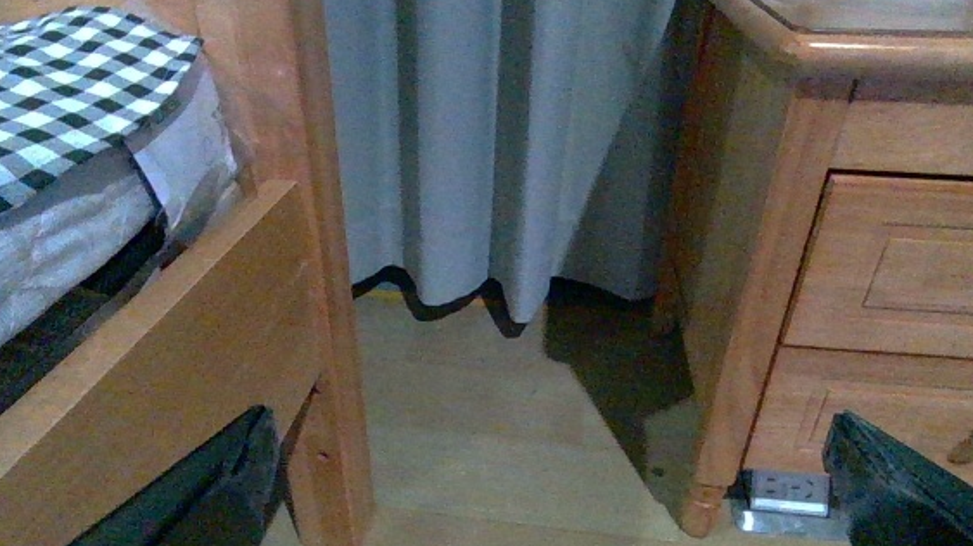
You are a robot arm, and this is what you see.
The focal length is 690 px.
**I need to center on the black-and-white checked cover seen at x=38, y=94. Shift left or right?**
left

**Estimate the distance between the camera and the black-and-white checked cover seen at x=38, y=94. I need it in cm. A rough figure will do. Just the number.**
32

